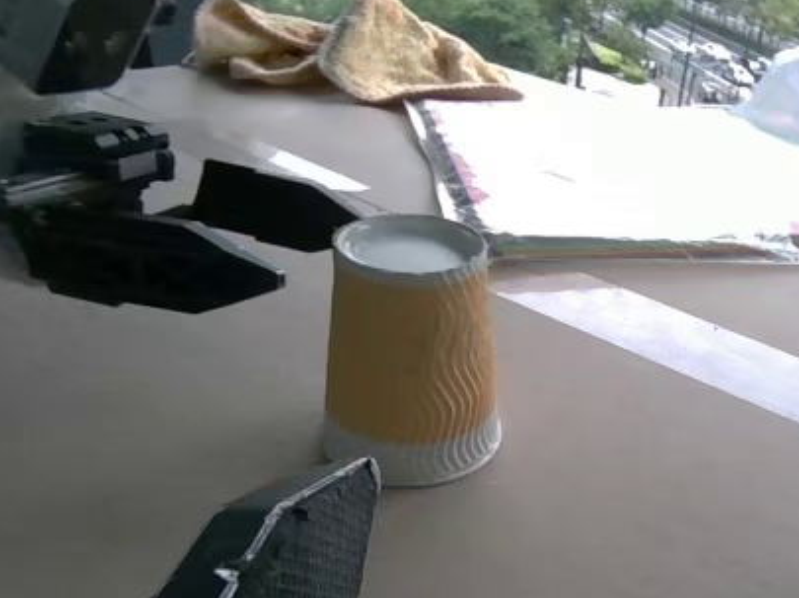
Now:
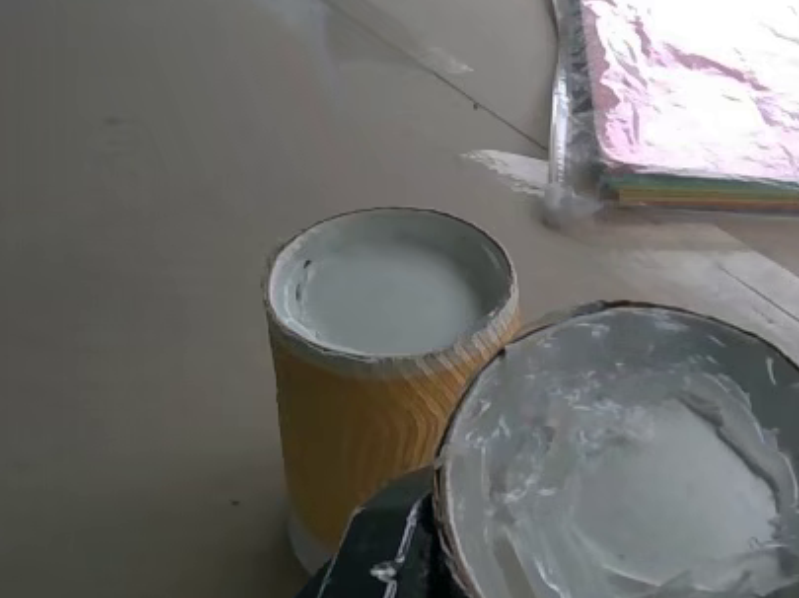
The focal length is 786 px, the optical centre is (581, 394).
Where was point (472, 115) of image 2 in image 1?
[378, 215]
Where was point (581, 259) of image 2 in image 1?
hidden
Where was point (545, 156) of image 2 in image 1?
hidden
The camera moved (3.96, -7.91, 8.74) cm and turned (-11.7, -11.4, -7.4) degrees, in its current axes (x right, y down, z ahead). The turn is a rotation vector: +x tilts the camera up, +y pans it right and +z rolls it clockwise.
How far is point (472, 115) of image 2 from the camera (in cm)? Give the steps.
In image 1: (378, 215)
Lens distortion: small
Corrected for the turn = (378, 215) rotated by (11.7, 11.4, 7.4) degrees = (566, 27)
Parallax in x = 566 − 472 = 94 px
Pixels from centre = 566 − 581 = -15 px
Depth = (focal length × move right − pixels from centre × move ahead) ÷ parallax = (786 × 3.96 − (-15) × 8.74) ÷ 94 = (3112.56 − (-131.1)) ÷ 94 = 3243.66 ÷ 94 = 34.5 cm
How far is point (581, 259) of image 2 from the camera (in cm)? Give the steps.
In image 1: hidden, so can't triangulate
Depth by eye ≈ 28.2 cm
